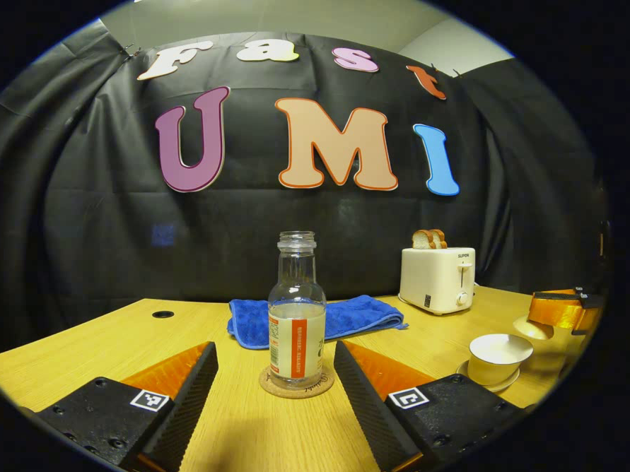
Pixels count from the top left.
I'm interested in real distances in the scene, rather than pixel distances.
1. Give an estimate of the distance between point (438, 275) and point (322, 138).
461 mm
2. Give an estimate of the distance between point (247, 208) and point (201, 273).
223 mm
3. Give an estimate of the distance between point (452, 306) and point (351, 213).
352 mm
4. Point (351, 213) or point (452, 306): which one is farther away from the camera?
point (351, 213)
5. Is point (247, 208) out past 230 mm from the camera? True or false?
true
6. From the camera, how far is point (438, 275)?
411 mm
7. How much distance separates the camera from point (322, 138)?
543 mm
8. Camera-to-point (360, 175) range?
564 mm
